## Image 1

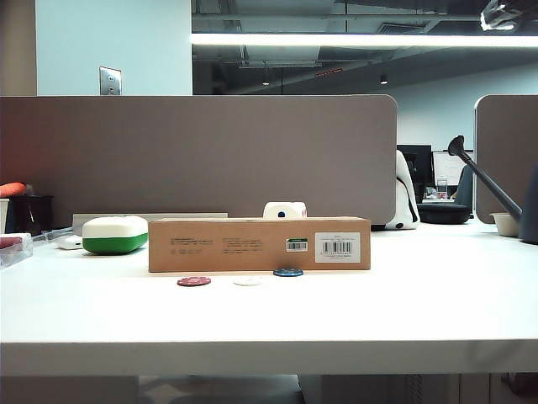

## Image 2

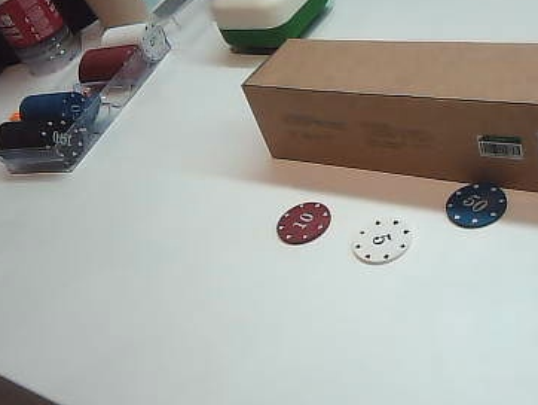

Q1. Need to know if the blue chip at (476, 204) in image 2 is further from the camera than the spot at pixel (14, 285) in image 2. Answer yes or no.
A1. no

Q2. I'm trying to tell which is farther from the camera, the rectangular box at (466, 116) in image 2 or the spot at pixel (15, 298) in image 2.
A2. the spot at pixel (15, 298) in image 2

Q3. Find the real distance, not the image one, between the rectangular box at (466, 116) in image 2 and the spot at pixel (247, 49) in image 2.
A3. 0.333 m

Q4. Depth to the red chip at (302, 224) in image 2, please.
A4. 0.463 m

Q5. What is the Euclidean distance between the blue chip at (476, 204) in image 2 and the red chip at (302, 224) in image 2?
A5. 0.119 m

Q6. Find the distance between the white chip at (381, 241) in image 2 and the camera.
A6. 0.422 m

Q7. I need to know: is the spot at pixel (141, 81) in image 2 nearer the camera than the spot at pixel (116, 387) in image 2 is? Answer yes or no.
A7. no

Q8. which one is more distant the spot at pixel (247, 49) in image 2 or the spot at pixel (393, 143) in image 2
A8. the spot at pixel (247, 49) in image 2

